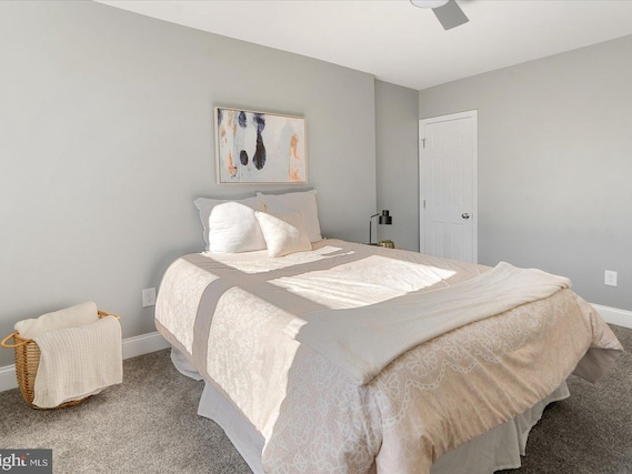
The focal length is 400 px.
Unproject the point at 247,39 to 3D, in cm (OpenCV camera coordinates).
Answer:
(-55, -158, 318)

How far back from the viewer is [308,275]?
7.22ft

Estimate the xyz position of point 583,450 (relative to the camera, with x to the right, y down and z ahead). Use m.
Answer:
(1.18, 0.94, 1.70)

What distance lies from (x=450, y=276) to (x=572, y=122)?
2424 millimetres

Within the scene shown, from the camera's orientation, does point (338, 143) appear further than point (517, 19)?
Yes

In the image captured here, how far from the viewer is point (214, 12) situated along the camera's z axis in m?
2.70

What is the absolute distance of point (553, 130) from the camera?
358cm

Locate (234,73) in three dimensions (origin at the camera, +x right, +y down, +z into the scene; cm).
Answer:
(-65, -131, 319)

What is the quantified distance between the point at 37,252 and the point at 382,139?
130 inches

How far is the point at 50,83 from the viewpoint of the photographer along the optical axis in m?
2.48

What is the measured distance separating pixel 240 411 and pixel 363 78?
3409 mm

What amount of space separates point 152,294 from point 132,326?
260 millimetres

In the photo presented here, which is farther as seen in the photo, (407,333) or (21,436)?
(21,436)

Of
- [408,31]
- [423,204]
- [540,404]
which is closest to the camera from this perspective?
[540,404]

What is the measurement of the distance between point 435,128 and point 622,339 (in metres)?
2.78

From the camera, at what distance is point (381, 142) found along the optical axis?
14.3 feet

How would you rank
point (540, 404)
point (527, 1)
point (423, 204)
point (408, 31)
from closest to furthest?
point (540, 404) → point (527, 1) → point (408, 31) → point (423, 204)

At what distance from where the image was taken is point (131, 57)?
9.00 feet

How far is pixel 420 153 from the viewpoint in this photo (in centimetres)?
471

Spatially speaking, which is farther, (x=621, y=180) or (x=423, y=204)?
(x=423, y=204)

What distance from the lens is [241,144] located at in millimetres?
3238

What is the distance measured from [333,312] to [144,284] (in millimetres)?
1935

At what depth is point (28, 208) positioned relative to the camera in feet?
8.06
